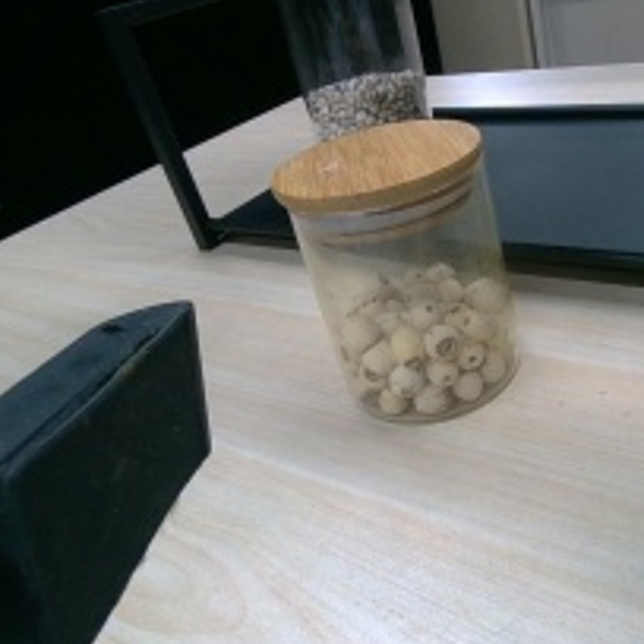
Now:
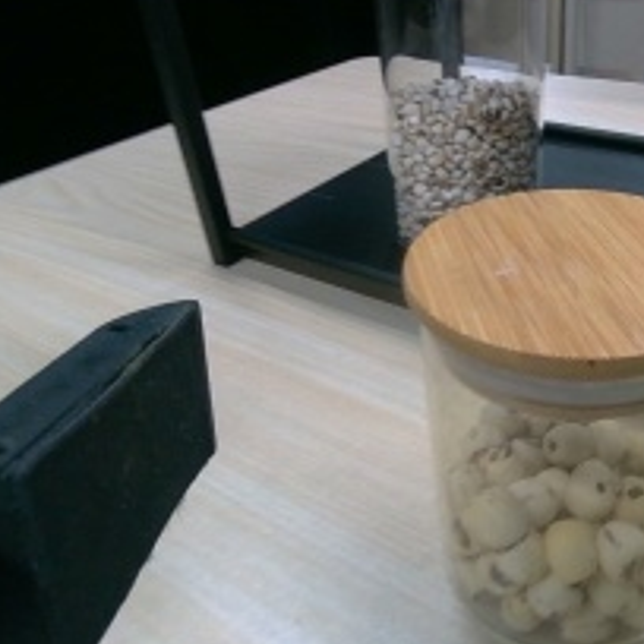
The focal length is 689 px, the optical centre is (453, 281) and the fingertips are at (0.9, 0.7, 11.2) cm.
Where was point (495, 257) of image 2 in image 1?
[327, 162]
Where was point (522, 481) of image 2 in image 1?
[381, 314]
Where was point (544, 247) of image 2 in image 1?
[359, 152]
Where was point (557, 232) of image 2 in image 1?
[371, 144]
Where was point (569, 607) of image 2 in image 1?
[413, 383]
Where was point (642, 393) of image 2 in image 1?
[400, 219]
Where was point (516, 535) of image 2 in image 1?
[372, 340]
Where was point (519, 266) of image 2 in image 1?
[339, 163]
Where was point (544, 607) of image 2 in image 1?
[397, 386]
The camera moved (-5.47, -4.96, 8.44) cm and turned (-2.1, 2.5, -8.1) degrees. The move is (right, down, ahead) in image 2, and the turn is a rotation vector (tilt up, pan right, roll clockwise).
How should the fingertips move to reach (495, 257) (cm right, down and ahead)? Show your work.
Same point in image 1: (327, 162)
Lens distortion: small
Without the rotation = (327, 162) rotated by (2.1, -2.5, 8.1) degrees = (315, 116)
Disparity in x = 315 − 495 = -180 px
Pixels from centre = 315 − 453 = -138 px
Depth = (focal length × move right − pixels from centre × move ahead) ÷ disparity = (689 × (-5.47) − (-138) × 8.44) ÷ (-180) = (-3768.83 − (-1164.72)) ÷ (-180) = -2604.11 ÷ (-180) = 14.5 cm
Right of the camera = (x − centre x) × depth ÷ focal length = (495 − 453) × 14.5 ÷ 689 = 0.9 cm
Down from the camera = (y − centre y) × depth ÷ focal length = (257 − 281) × 14.5 ÷ 689 = -0.5 cm
Offset = (right, down, depth) − fingertips = (0.9, -0.5, 14.5) − (0.9, 0.7, 11.2) = (0.0, -1.2, 3.3) cm
Would the fingertips close on that exact spot? no
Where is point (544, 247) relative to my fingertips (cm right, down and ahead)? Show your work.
Same point in image 1: (359, 152)
Lens distortion: small
Without the rotation = (359, 152) rotated by (2.1, -2.5, 8.1) degrees = (349, 111)
Disparity in x = 349 − 544 = -195 px
Pixels from centre = 349 − 453 = -104 px
Depth = (focal length × move right − pixels from centre × move ahead) ÷ disparity = (689 × (-5.47) − (-104) × 8.44) ÷ (-195) = (-3768.83 − (-877.76)) ÷ (-195) = -2891.07 ÷ (-195) = 14.8 cm
Right of the camera = (x − centre x) × depth ÷ focal length = (544 − 453) × 14.8 ÷ 689 = 2.0 cm
Down from the camera = (y − centre y) × depth ÷ focal length = (247 − 281) × 14.8 ÷ 689 = -0.7 cm
Offset = (right, down, depth) − fingertips = (2.0, -0.7, 14.8) − (0.9, 0.7, 11.2) = (1.1, -1.4, 3.6) cm
Would the fingertips close on that exact spot? no
